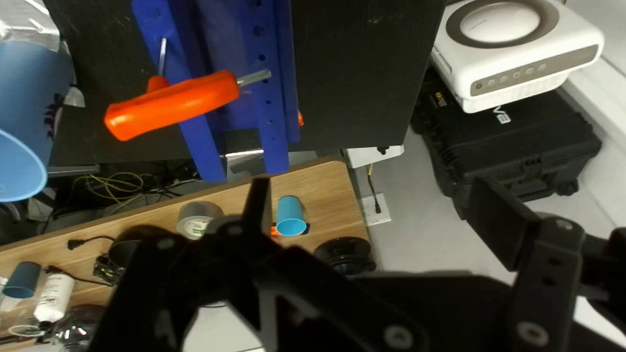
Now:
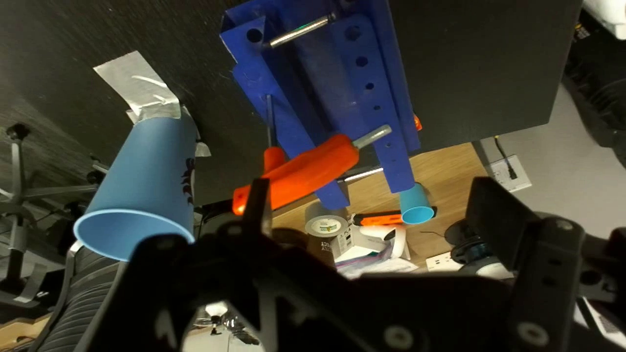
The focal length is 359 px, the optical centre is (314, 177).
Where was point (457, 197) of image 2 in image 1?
[328, 217]
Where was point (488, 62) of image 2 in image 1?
[363, 78]
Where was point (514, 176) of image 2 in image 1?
[379, 210]
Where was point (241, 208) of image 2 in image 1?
[115, 117]
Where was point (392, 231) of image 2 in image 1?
hidden
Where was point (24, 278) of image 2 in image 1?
out of view
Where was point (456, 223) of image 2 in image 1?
[327, 242]
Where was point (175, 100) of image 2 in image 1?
[55, 32]
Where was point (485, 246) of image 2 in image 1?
[347, 265]
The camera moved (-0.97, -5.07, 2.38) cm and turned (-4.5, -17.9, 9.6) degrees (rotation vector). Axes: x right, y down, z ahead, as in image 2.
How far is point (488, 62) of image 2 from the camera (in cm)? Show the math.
Match in image 1: (363, 78)
Lens distortion: small
Without the rotation = (363, 78) rotated by (4.5, 17.9, -9.6) degrees = (466, 18)
Disparity in y = 18 - 62 = -44 px
Pixels from centre = 18 - 177 = -159 px
Depth = (focal length * move down - pixels from centre * move ahead) / disparity = (359 * (-5.07) - (-159) * 2.38) / (-44) = (-1820.13 - (-378.42)) / (-44) = -1441.71 / (-44) = 32.8 cm
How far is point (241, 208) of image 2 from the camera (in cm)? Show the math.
Match in image 1: (115, 117)
Lens distortion: small
Without the rotation = (115, 117) rotated by (4.5, 17.9, -9.6) degrees = (233, 118)
Disparity in y = 118 - 208 = -90 px
Pixels from centre = 118 - 177 = -59 px
Depth = (focal length * move down - pixels from centre * move ahead) / disparity = (359 * (-5.07) - (-59) * 2.38) / (-90) = (-1820.13 - (-140.42)) / (-90) = -1679.71 / (-90) = 18.7 cm
